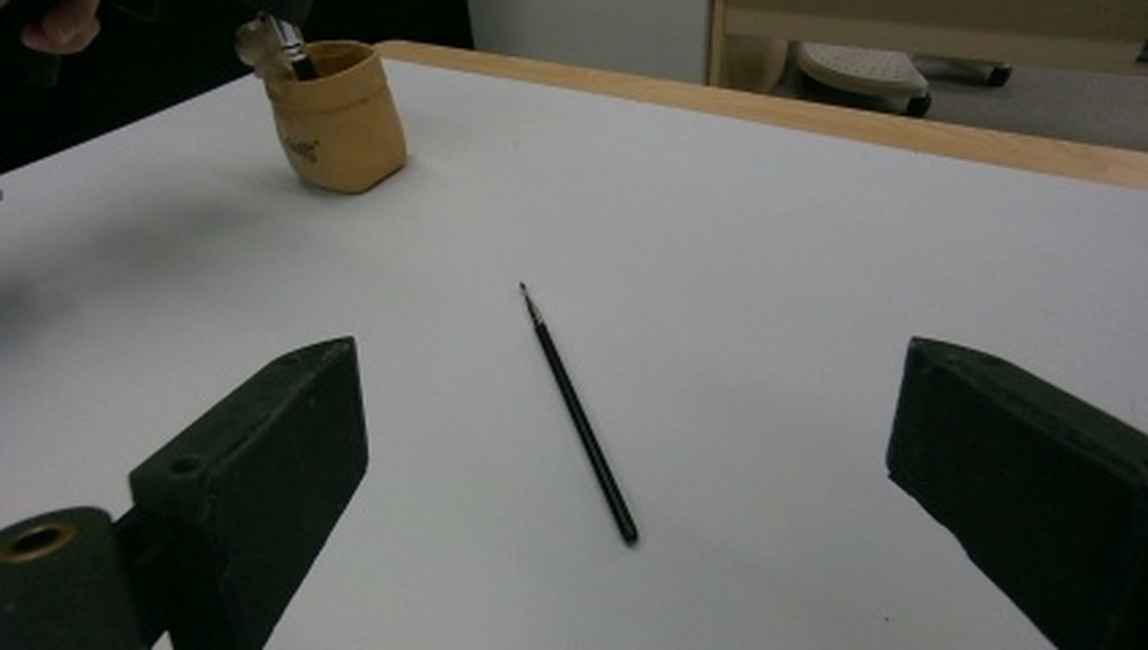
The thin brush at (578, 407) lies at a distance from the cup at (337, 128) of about 25.0 cm.
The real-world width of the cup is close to 7.5 cm.
